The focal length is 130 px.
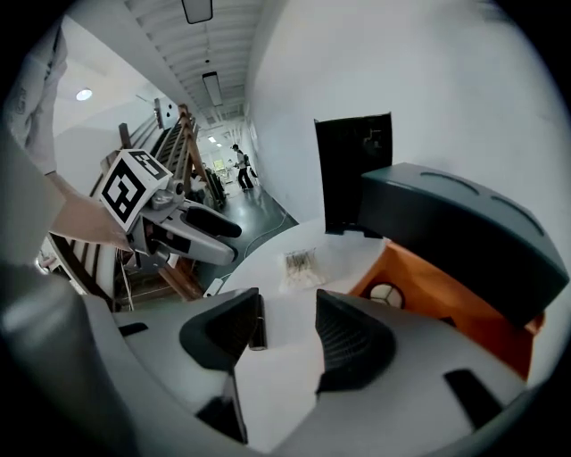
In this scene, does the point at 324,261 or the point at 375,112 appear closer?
the point at 324,261

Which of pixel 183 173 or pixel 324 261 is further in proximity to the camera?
pixel 183 173

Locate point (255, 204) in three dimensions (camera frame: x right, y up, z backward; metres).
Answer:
(-0.663, 0.469, -2.829)

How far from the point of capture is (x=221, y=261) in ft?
0.488

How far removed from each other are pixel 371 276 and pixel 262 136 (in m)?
2.401

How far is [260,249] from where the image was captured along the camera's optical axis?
307 mm

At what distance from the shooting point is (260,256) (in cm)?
28.5

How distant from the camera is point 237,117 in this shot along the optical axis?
3137 millimetres

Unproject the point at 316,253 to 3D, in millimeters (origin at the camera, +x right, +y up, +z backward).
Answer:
(58, -54, -261)

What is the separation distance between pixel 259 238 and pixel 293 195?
2.326 feet

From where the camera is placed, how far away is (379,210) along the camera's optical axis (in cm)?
13.6

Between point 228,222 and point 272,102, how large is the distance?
5.169 feet

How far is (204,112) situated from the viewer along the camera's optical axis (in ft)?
7.933

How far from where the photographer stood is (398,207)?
0.375ft

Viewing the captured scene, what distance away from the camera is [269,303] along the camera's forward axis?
0.187m

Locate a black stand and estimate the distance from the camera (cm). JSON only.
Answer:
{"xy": [355, 169], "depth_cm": 21.7}

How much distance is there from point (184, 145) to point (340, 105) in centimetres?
230.3

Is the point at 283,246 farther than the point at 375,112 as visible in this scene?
No
